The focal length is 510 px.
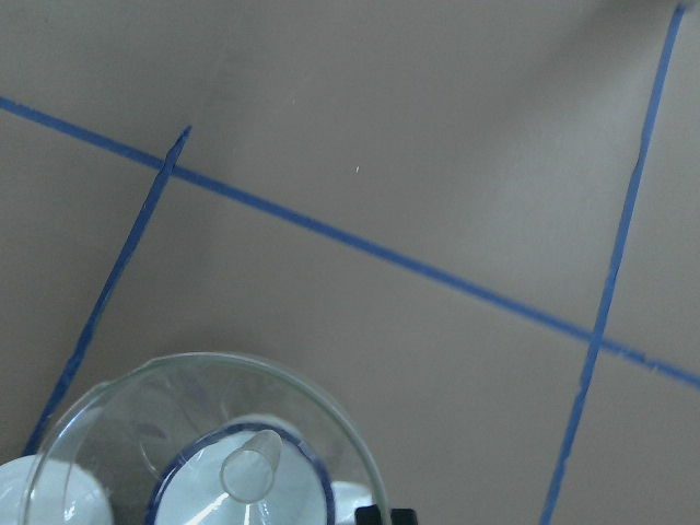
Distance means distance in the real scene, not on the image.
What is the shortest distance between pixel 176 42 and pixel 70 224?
17.5 cm

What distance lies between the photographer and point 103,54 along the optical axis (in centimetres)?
42.0

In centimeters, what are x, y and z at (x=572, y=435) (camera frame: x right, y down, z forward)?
(18.4, 14.2, 41.9)

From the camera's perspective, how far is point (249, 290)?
40.8 centimetres

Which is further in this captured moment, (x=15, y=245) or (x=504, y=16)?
(x=504, y=16)

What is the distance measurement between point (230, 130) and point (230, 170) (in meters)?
0.034

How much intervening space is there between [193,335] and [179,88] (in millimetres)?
205

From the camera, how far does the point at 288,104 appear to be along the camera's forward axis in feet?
1.413

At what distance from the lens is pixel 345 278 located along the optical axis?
0.417 meters

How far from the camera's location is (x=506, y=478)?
0.409 meters

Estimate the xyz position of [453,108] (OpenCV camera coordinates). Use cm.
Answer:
(9.1, -13.7, 44.6)

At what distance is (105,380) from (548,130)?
1.390 ft

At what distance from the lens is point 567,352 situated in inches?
16.86

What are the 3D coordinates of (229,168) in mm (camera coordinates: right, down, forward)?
(-100, -79, 419)

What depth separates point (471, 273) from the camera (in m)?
0.428

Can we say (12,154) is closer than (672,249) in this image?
Yes

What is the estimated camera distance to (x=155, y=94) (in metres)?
0.420

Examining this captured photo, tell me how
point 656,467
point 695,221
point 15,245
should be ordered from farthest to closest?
point 695,221, point 656,467, point 15,245

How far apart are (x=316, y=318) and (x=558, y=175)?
0.247m

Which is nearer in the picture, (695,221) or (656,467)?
(656,467)

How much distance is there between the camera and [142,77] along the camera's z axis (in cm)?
42.1

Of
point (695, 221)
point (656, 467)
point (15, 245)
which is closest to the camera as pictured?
point (15, 245)

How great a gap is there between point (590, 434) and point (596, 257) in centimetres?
15.0
